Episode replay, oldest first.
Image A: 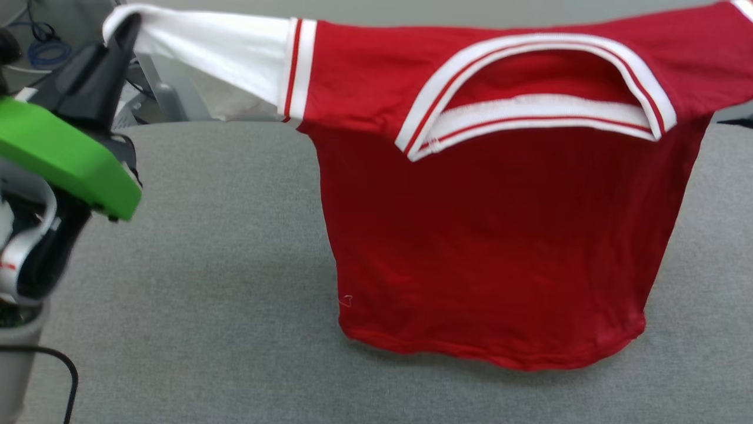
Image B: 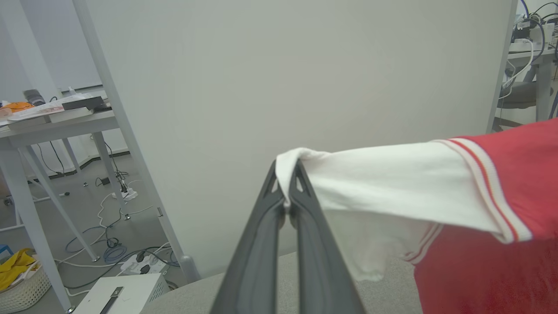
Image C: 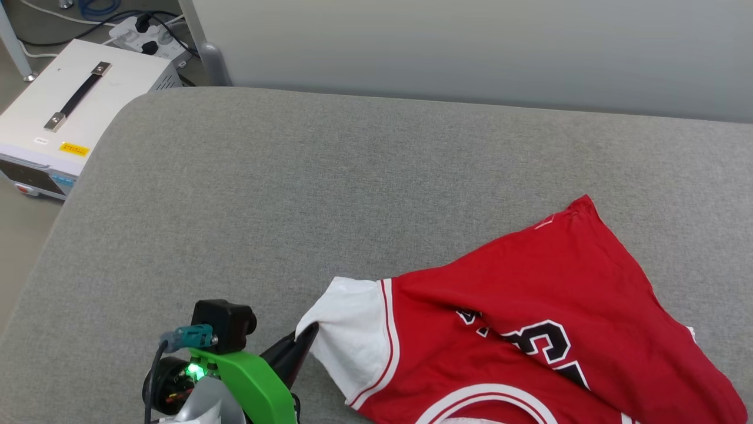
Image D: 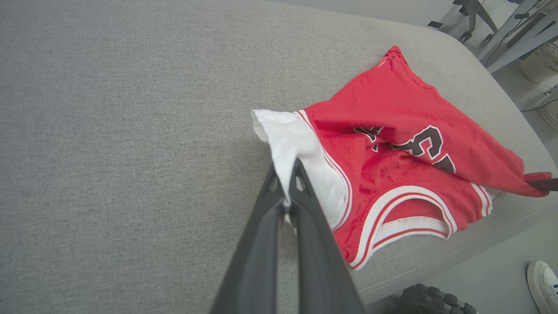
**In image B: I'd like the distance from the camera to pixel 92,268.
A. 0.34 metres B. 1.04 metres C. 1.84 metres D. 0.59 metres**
B. 1.04 metres

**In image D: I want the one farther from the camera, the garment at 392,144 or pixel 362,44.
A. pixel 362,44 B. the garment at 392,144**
A. pixel 362,44

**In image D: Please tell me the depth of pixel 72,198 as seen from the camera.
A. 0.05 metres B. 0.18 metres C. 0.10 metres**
B. 0.18 metres

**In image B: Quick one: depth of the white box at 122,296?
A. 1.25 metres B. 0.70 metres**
B. 0.70 metres

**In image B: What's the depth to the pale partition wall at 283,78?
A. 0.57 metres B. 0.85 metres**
A. 0.57 metres

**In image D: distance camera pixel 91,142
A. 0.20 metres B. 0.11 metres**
A. 0.20 metres

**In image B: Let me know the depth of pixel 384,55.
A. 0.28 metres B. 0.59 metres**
B. 0.59 metres

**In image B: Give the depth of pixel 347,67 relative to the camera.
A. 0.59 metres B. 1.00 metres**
A. 0.59 metres

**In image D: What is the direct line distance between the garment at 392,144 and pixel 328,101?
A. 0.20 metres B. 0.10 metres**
B. 0.10 metres

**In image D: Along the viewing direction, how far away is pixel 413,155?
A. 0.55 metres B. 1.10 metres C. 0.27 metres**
C. 0.27 metres

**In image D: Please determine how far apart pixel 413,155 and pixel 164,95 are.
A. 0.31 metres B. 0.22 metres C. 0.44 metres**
A. 0.31 metres

